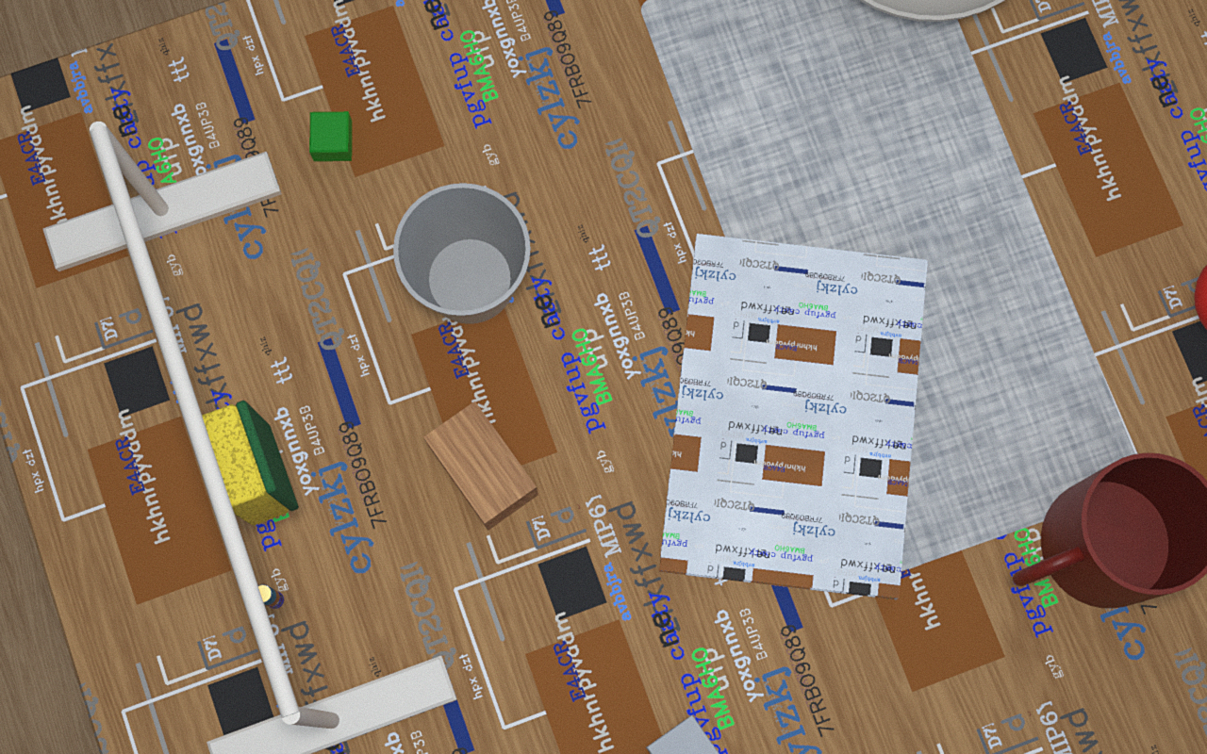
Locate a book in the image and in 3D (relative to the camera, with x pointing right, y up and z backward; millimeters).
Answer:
(795, 417), at (128, -27, -1238)

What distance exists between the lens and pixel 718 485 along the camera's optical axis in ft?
4.031

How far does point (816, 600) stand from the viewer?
122.6 centimetres

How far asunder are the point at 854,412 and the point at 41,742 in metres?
1.193

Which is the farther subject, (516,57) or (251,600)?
(516,57)

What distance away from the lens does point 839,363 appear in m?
1.246

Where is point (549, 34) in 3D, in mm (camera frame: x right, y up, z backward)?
(-38, 241, -1305)

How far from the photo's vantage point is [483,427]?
3.968 feet

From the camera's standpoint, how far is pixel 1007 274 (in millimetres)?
1271

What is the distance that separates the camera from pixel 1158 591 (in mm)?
1121

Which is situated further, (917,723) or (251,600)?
(917,723)

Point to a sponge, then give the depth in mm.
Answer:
(250, 463), 1078 mm

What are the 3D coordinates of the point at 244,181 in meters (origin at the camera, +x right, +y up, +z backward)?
(-0.245, 0.134, -1.270)

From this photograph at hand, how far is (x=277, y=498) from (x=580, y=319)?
0.266m

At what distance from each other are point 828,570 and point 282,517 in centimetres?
36.3

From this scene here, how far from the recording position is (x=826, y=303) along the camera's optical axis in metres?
1.254

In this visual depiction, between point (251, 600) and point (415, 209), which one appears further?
point (415, 209)

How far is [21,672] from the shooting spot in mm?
2065

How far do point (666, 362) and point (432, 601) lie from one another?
0.736 feet
